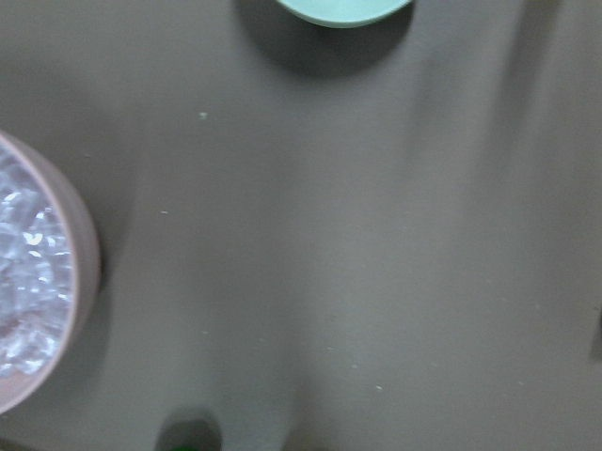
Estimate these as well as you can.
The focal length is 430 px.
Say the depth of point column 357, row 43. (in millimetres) 326 millimetres.
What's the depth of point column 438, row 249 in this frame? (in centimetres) 34 centimetres.
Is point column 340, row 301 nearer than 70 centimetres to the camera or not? Yes.
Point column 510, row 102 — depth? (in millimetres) 327 millimetres.
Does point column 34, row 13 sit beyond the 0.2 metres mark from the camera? Yes.
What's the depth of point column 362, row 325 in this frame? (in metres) 0.35 metres.
